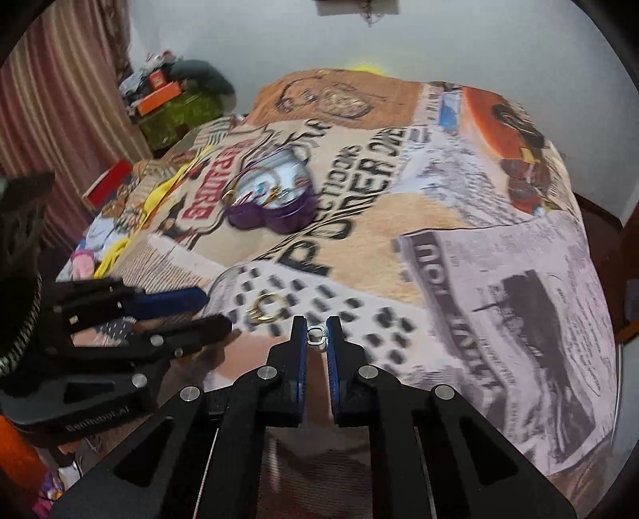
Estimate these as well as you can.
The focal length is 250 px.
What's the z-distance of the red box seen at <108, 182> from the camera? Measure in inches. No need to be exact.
about 33 in
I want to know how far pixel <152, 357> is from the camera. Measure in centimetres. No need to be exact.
about 9 cm
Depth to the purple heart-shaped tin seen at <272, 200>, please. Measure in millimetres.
about 234 mm
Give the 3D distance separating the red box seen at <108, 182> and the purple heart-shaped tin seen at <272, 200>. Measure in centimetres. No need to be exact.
about 115 cm
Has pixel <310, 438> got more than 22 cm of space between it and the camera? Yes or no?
no
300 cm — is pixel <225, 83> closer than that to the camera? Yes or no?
yes
